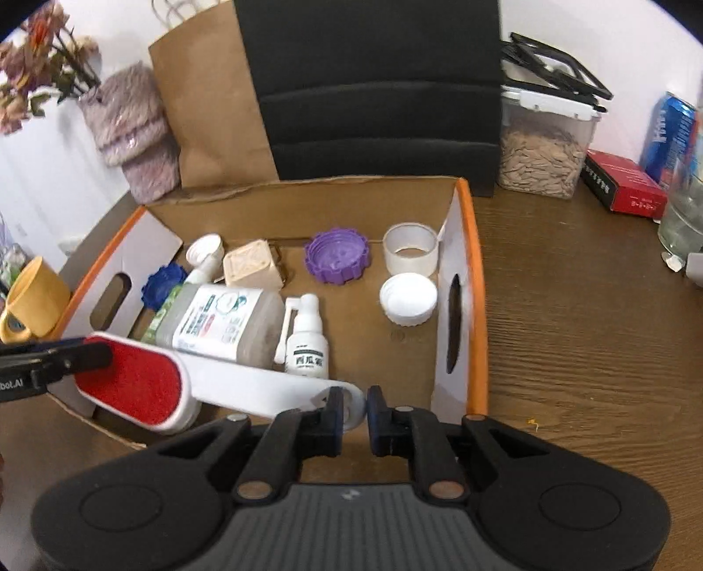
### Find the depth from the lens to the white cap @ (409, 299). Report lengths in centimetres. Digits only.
23.3

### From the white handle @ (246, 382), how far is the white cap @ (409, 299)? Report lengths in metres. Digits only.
0.127

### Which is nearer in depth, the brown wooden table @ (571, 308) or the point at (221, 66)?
brown wooden table @ (571, 308)

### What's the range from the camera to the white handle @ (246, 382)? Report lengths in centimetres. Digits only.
16.4

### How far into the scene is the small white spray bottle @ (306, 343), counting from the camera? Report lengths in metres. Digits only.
0.209

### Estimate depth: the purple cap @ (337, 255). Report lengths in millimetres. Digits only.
263

